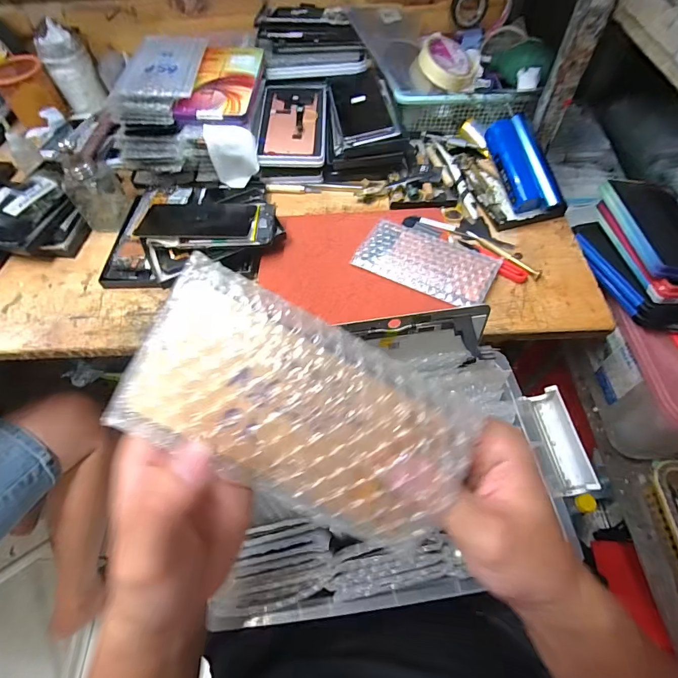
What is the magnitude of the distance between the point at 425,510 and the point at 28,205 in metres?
0.636

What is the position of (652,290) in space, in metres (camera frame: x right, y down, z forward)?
(0.360, -0.056, 0.449)

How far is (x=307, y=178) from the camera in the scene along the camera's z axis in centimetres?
59.6

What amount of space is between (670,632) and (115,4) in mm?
1134

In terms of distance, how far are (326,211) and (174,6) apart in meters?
0.415

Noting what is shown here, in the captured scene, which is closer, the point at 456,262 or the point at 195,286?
the point at 195,286

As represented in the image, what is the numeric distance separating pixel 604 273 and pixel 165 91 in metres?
0.601

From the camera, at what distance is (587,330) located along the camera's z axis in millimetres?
443

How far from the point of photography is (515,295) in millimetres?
476

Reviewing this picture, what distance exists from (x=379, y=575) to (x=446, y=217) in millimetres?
444

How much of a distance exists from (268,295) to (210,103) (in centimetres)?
47.0

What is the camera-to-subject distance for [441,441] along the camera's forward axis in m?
0.194

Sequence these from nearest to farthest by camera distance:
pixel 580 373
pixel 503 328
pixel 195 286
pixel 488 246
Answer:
1. pixel 195 286
2. pixel 503 328
3. pixel 488 246
4. pixel 580 373

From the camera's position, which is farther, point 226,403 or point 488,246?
point 488,246

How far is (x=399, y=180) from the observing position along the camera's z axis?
1.906 feet

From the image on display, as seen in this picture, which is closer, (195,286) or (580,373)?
(195,286)

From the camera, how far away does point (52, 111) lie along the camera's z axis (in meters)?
0.656

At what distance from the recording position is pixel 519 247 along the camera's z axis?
516mm

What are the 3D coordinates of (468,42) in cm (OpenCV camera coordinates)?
(21.6, -49.6, 65.3)

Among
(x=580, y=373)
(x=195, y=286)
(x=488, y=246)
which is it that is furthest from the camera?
(x=580, y=373)

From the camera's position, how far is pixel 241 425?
0.194 meters

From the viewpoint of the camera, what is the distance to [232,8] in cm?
62.8

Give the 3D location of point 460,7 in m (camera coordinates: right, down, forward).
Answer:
(0.185, -0.504, 0.594)
